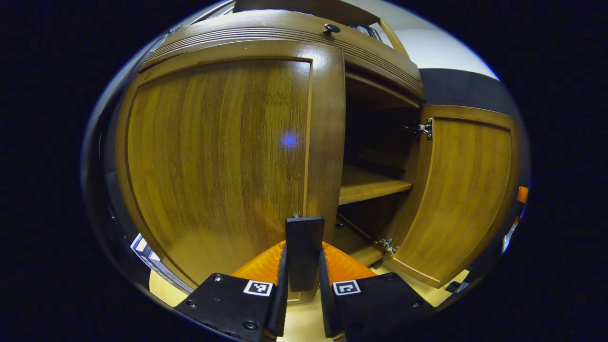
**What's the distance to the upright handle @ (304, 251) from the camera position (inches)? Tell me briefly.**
The z-distance from the camera to the upright handle @ (304, 251) is 4.2in.

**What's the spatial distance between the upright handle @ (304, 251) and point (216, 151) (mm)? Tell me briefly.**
From the upright handle @ (304, 251) to point (216, 151) it is 114mm.

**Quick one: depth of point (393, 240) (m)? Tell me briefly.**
From the lens, point (393, 240) is about 0.335m away.

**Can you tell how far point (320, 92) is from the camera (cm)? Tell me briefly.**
Along the camera's viewing axis, point (320, 92) is 10.9cm out.

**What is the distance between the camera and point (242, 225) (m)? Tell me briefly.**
The estimated depth of point (242, 225) from the camera is 0.130m.

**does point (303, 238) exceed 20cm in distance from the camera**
no

